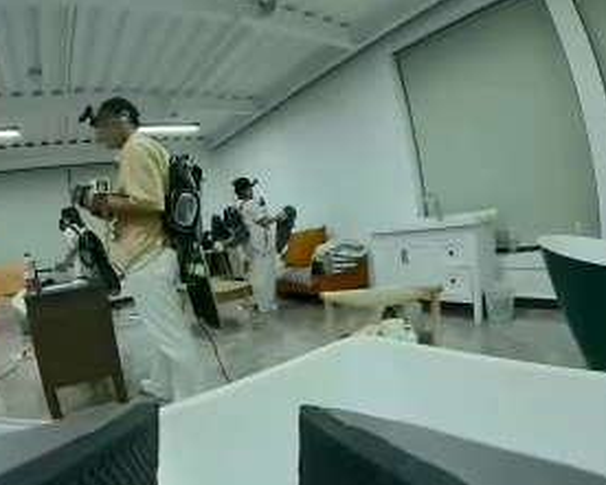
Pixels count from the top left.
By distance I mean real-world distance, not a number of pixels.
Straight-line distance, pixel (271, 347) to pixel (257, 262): 4 feet.
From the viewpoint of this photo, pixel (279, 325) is 10 feet away.
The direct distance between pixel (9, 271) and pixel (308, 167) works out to 15 feet.
